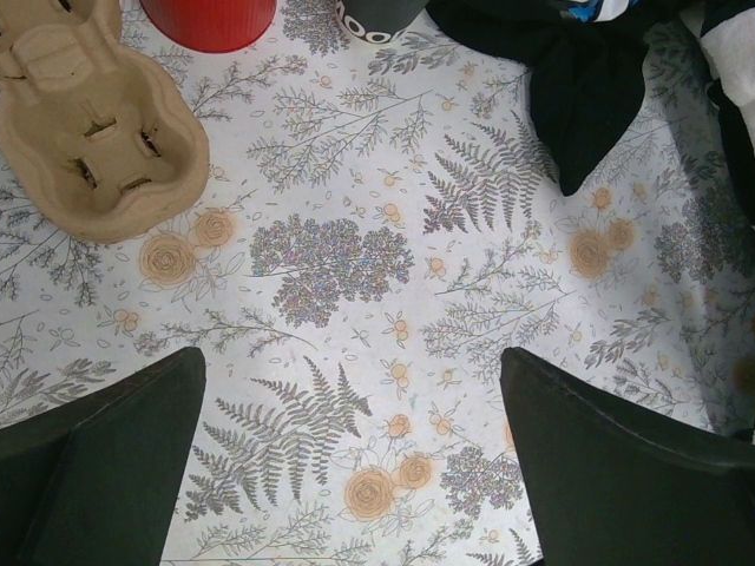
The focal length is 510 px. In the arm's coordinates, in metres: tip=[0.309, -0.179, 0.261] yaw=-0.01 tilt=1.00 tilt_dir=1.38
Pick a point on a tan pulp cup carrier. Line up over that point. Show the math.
Tan pulp cup carrier: pixel (100, 136)
Where the gripper would land: (270, 344)
Error right in the image ≈ -0.118 m
Error up in the image ≈ 0.137 m
Image right, in the arm's axes = (cos(yaw), sin(yaw)) = (cos(-0.01), sin(-0.01)) = (1.000, -0.010)
Image up, in the arm's axes = (-sin(yaw), cos(yaw)) = (0.010, 1.000)
Move = error right × image right + error up × image up = -0.118 × (1.000, -0.010) + 0.137 × (0.010, 1.000) = (-0.117, 0.138) m
New position = tip + move = (0.309, -0.179) + (-0.117, 0.138) = (0.192, -0.041) m
Length of the move = √((-0.117)² + 0.138²) = 0.181 m
Lined up to begin with (within 0.02 m)? 0.181 ≥ 0.02, so no
